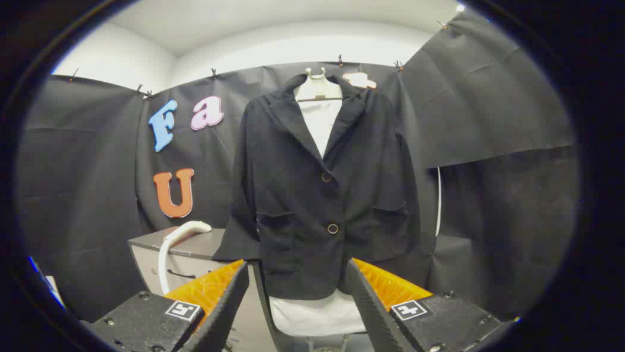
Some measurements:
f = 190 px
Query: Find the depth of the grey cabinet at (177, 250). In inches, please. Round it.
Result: about 15 inches
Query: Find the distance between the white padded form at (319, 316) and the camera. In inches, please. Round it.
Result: about 13 inches
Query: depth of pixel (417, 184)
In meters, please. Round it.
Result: about 0.87 meters
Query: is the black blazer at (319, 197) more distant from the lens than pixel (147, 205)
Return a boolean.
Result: false
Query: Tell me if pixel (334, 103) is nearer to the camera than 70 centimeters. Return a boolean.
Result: true
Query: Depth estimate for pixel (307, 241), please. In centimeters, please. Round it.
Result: about 37 centimeters
